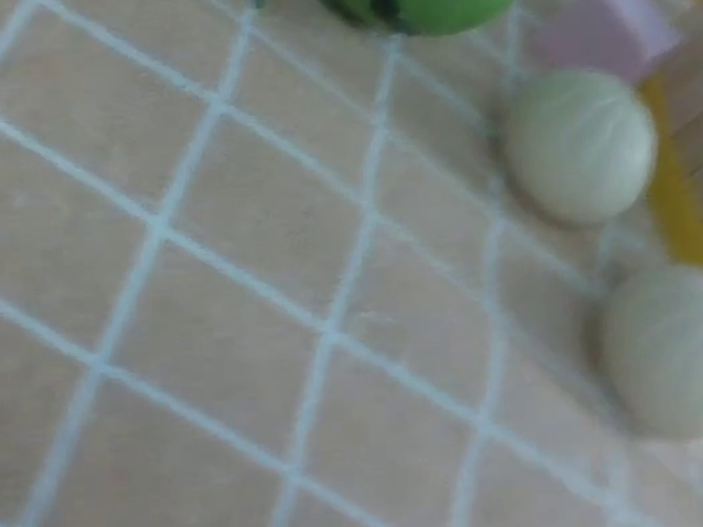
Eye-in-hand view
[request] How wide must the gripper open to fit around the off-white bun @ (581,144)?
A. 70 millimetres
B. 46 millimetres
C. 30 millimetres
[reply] B
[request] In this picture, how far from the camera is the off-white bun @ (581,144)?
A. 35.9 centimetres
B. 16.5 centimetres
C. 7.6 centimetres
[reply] A
